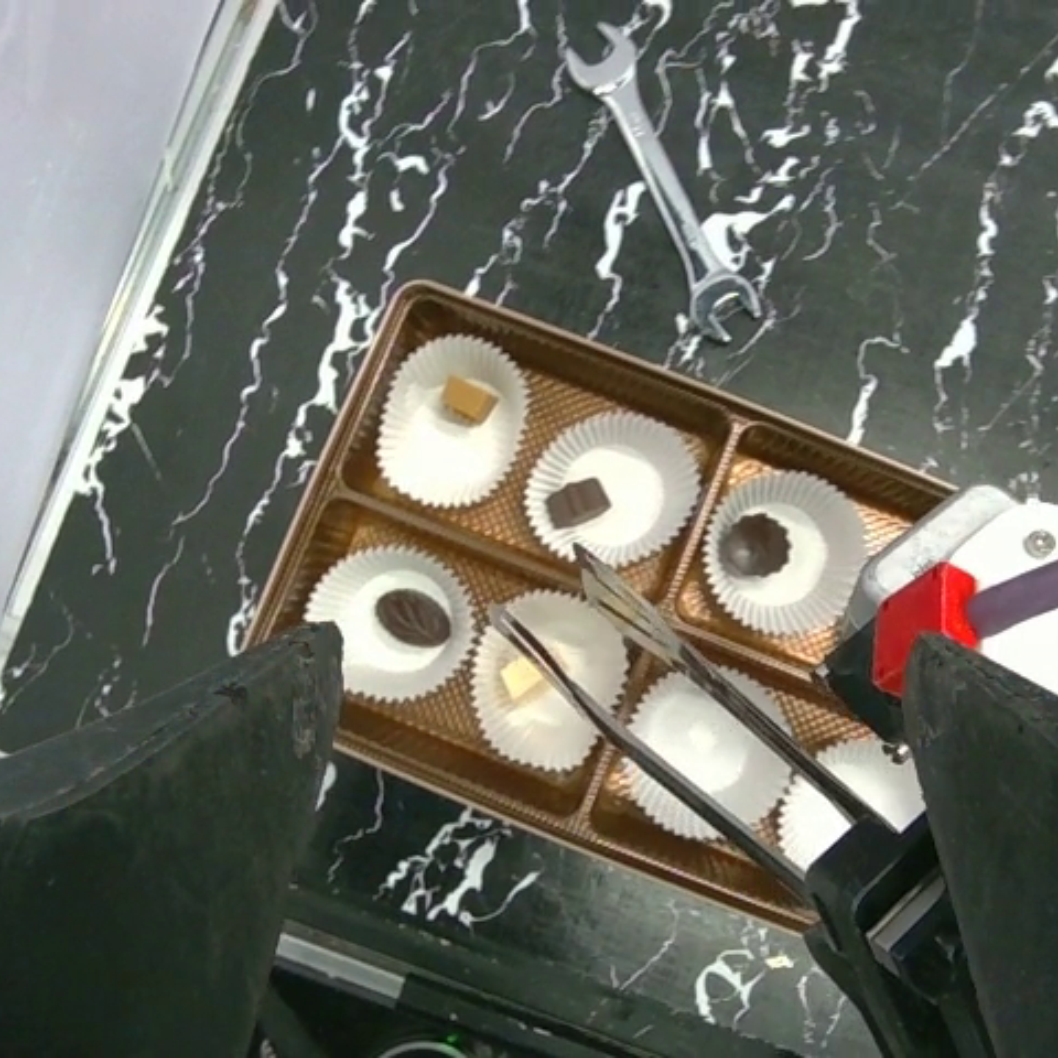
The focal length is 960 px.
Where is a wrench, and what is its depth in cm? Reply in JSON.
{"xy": [607, 78], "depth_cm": 47.4}
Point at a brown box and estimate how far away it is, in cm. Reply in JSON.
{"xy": [419, 737], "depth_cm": 42.5}
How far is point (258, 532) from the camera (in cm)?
45.9
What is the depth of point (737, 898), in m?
0.399
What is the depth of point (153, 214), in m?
0.475
